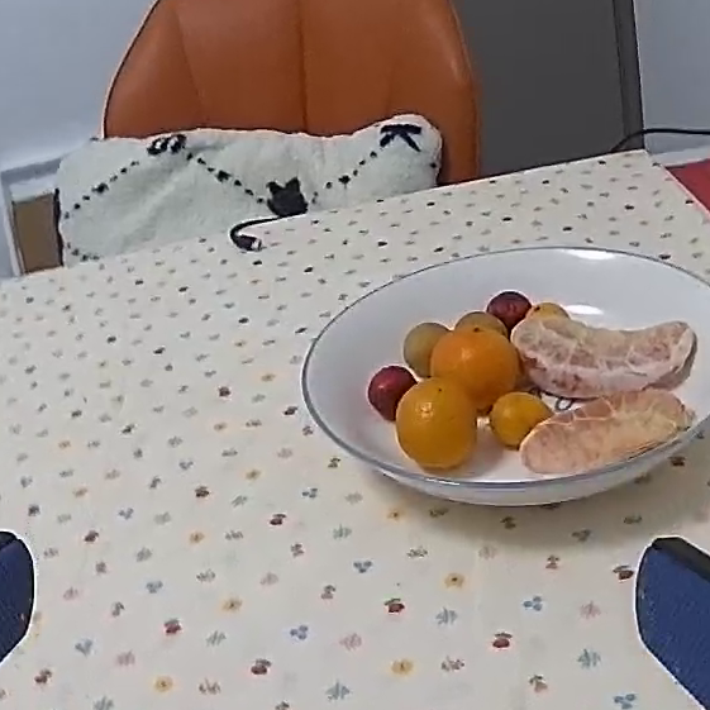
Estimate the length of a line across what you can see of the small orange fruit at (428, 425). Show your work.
Actual span ≈ 3.6 cm
Edges: (395, 425), (477, 425)
Span in pixels = 477 - 395 = 82 px
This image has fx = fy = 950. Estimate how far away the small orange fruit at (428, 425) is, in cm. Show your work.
Depth = focal length × actual span / span in pixels = 950 × 3.6 / 82 = 41.7 cm
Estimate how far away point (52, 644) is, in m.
0.366
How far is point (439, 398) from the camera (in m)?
0.405
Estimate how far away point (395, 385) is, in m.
0.450
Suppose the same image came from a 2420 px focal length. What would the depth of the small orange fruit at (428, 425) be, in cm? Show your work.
Depth = focal length × actual span / span in pixels = 2420 × 3.6 / 82 = 106.2 cm
